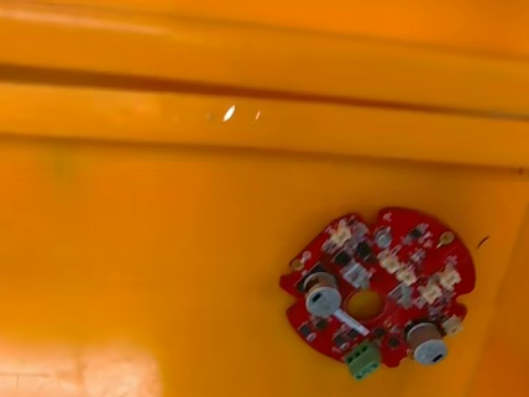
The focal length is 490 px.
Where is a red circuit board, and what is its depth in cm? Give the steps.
Position in the image: (414, 265)
Endpoints: (296, 331), (460, 239)
Span in pixels = sqrt((460 - 296)^2 + (331 - 239)^2) = 188 px
Real span ≈ 9.0 cm
Depth = focal length * real span / span in pixels = 490 * 9.0 / 188 = 23.5 cm
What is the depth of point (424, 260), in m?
0.23
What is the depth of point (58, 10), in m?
0.14
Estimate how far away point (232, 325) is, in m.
0.25
